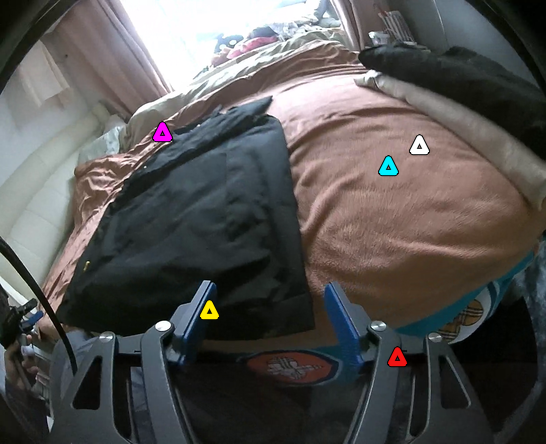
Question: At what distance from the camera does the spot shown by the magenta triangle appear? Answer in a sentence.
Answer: I'd estimate 81.1 cm.

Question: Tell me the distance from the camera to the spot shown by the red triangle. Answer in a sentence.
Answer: It's roughly 5.2 cm from the lens.

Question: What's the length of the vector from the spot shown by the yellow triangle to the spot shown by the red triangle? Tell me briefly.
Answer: approx 8.7 cm

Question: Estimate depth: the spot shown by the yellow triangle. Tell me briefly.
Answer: Somewhere near 10.0 cm.

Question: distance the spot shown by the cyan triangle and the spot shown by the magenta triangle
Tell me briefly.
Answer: Just about 95.7 cm.

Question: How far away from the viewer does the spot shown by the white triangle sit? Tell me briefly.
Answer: Roughly 16.9 cm from the viewpoint.

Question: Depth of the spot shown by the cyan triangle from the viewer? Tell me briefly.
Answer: About 17.2 cm from the camera.

